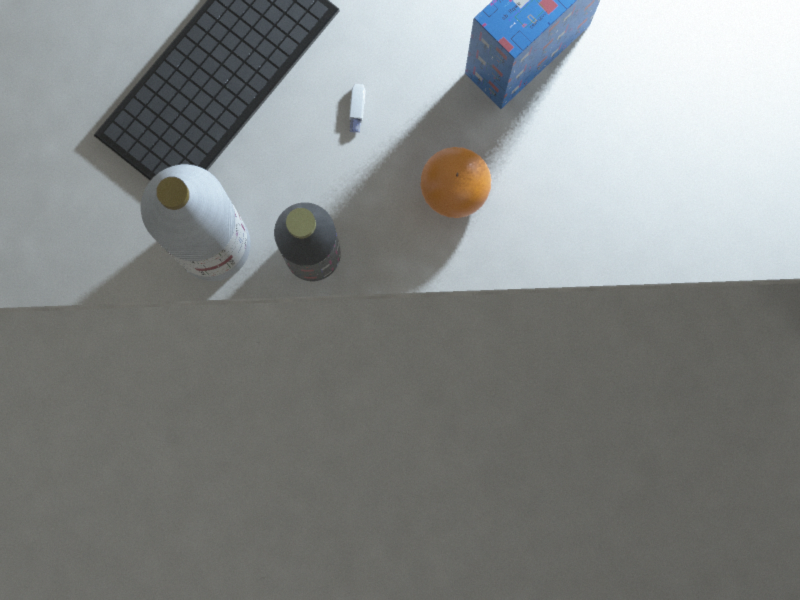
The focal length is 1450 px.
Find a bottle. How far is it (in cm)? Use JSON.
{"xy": [308, 241], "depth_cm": 152.1}
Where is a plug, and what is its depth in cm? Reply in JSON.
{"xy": [356, 107], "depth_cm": 170.7}
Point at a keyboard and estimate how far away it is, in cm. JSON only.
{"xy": [212, 81], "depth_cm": 170.9}
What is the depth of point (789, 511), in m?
2.451
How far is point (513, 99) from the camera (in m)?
1.724
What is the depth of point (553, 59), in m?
1.727
